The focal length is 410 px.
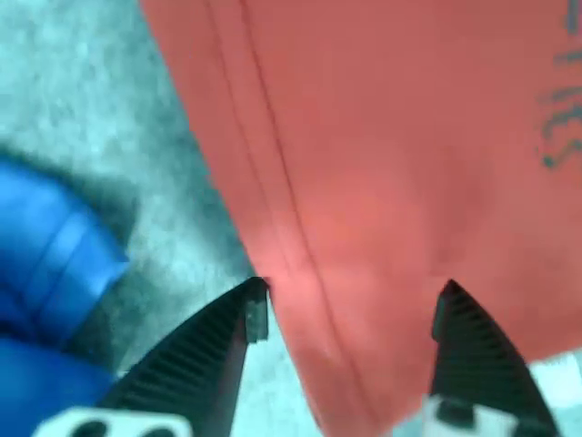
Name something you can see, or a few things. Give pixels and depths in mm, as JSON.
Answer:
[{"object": "grey graphic", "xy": [556, 118], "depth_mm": 105}]

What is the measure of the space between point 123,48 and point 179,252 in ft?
0.18

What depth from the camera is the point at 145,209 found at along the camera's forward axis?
0.10 metres

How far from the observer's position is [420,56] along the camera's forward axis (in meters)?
0.09

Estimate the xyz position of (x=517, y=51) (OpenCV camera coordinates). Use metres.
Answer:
(0.051, -0.038, 0.093)

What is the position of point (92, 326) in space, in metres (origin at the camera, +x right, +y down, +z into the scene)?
(-0.062, 0.033, 0.129)

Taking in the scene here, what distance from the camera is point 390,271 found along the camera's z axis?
0.12m

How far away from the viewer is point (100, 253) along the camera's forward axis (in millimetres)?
94

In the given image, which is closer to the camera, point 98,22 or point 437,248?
point 98,22

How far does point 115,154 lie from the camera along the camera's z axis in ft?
0.31

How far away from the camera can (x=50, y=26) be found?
3.05 inches

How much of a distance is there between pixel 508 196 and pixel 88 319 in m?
0.13

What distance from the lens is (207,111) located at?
0.09m

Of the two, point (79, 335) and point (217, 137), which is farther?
point (79, 335)

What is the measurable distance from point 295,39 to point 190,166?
3.7 cm

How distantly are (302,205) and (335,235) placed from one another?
15 mm

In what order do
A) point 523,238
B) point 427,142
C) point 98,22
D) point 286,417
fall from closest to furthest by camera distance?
point 98,22, point 427,142, point 523,238, point 286,417

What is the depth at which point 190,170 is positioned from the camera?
99 millimetres
